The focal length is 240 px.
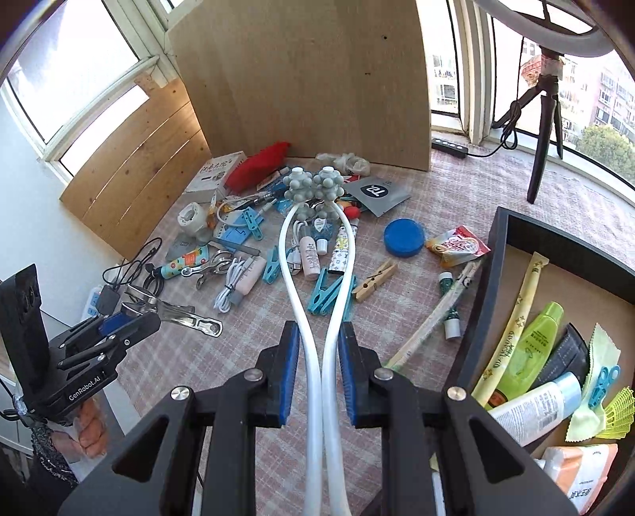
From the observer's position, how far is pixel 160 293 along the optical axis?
1.238 feet

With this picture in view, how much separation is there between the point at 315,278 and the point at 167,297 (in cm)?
27.3

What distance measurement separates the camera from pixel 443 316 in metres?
0.20

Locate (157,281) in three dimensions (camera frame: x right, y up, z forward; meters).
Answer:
(-0.302, -0.031, 0.389)

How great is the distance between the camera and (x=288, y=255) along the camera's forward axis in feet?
1.02

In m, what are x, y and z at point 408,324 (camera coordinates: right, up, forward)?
(0.092, -0.060, 0.231)

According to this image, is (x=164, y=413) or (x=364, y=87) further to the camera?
(x=364, y=87)

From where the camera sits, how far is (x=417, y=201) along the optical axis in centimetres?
30.5

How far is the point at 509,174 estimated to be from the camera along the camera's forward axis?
0.28 metres

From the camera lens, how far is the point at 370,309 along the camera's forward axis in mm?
252

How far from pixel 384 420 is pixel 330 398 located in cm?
2.9

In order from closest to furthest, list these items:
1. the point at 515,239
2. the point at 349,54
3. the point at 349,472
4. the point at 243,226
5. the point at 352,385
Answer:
the point at 352,385, the point at 349,472, the point at 515,239, the point at 349,54, the point at 243,226

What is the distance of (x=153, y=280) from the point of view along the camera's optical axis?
1.326ft

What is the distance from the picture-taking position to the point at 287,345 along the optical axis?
0.314 ft

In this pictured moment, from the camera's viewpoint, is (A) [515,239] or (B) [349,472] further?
(A) [515,239]

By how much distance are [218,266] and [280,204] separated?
137 millimetres

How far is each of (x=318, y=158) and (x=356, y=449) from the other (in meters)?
0.40
